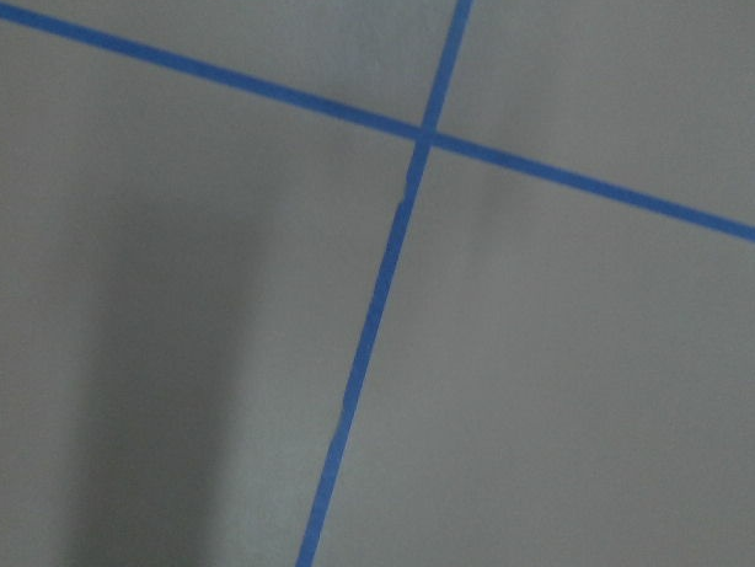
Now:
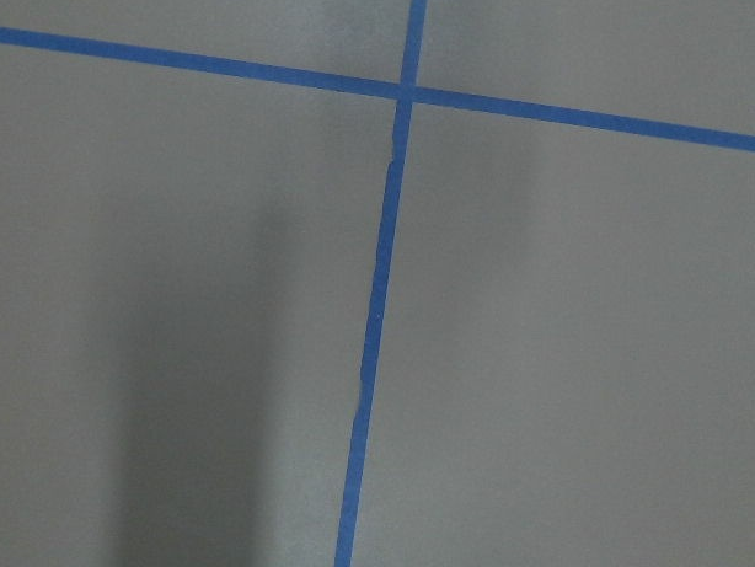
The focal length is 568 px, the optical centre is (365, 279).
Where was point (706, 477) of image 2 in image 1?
[653, 537]
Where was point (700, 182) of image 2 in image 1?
[689, 261]
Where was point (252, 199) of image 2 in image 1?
[262, 219]
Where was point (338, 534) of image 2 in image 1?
[302, 550]
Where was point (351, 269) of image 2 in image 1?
[348, 299]
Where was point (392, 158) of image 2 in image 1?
[403, 197]
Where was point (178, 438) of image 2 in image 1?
[160, 440]
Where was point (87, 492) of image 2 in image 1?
[64, 482]
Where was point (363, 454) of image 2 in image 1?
[336, 477]
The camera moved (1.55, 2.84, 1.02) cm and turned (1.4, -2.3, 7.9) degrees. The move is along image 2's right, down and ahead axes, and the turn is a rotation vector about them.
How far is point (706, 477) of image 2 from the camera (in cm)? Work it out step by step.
Match in image 1: (653, 537)
Lens distortion: small
Corrected for the turn = (653, 537) rotated by (-1.4, 2.3, -7.9) degrees = (721, 515)
Disparity in y = 515 − 477 = 38 px
Pixels from centre = 515 − 279 = 236 px
Depth = (focal length × move down − pixels from centre × move ahead) ÷ disparity = (568 × 2.84 − 236 × 1.02) ÷ 38 = (1613.12 − 240.72) ÷ 38 = 1372.4 ÷ 38 = 36.1 cm
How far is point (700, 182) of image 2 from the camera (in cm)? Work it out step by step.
Match in image 1: (689, 261)
Lens distortion: small
Corrected for the turn = (689, 261) rotated by (-1.4, 2.3, -7.9) degrees = (715, 228)
Disparity in y = 228 − 182 = 46 px
Pixels from centre = 228 − 279 = -51 px
Depth = (focal length × move down − pixels from centre × move ahead) ÷ disparity = (568 × 2.84 − (-51) × 1.02) ÷ 46 = (1613.12 − (-52.02)) ÷ 46 = 1665.14 ÷ 46 = 36.2 cm
